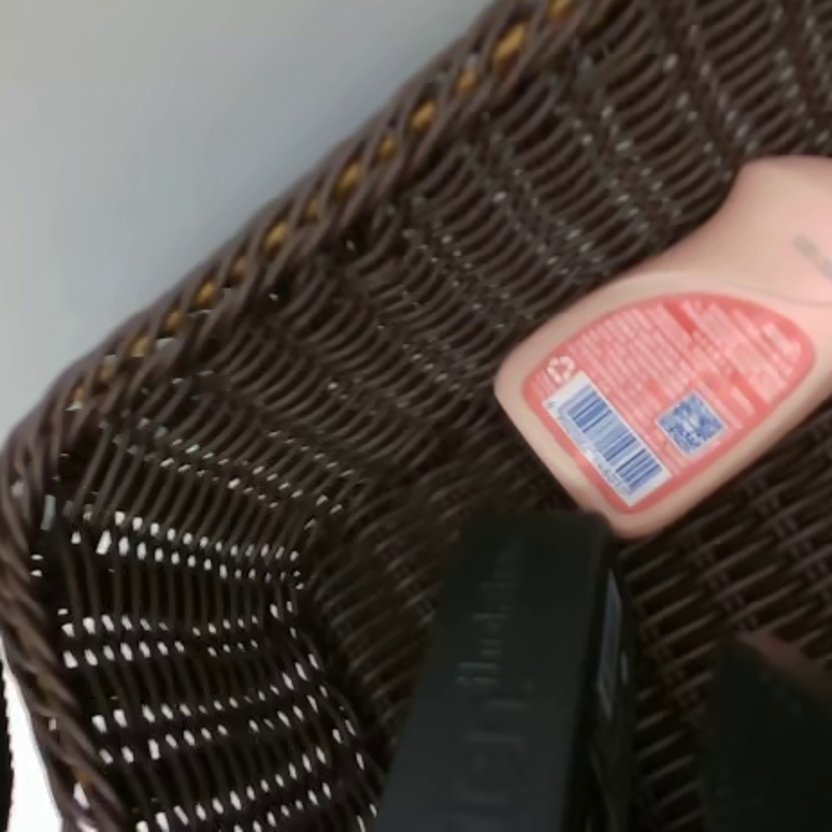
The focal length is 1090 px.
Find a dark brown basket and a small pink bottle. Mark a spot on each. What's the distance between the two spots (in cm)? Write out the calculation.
Dark brown basket: pixel (227, 506), depth ≈ 30.9 cm
Small pink bottle: pixel (663, 382), depth ≈ 24.8 cm
Offset across the image ≈ 10.9 cm
Depth offset = 30.9 - 24.8 = 6.1 cm
Total distance = √(offset across the image² + depth offset²) = √(10.9² + 6.1²) = 12.5 cm
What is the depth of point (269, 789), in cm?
28.4
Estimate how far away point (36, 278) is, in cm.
30.5
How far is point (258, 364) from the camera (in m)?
0.27
